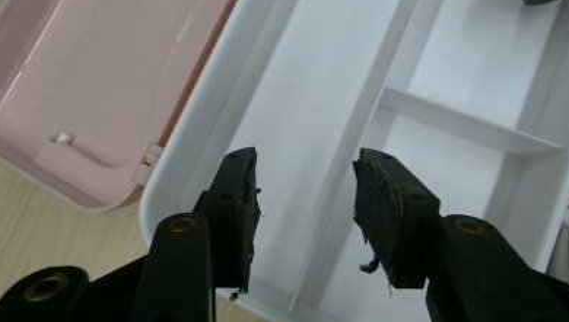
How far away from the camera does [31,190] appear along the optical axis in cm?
29.5

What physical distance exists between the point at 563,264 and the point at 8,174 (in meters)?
0.472

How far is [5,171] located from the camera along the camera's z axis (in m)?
0.302

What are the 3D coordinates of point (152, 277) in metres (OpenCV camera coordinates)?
(-0.024, 0.021, 0.057)

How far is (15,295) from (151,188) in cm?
9.5

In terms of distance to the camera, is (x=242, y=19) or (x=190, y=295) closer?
(x=190, y=295)

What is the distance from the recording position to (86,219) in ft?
0.926

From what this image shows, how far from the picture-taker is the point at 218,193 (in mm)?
80

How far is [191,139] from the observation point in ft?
0.546

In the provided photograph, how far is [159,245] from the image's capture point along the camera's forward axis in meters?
0.065

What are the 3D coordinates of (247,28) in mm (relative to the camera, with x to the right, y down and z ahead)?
(-21, -74, 176)

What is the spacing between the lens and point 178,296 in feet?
0.174

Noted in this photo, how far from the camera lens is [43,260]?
28.1cm

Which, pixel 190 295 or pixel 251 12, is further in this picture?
pixel 251 12

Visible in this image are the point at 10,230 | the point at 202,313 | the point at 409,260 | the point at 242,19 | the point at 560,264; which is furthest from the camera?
the point at 10,230

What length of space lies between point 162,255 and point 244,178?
3.2 cm

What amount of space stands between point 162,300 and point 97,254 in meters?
0.273

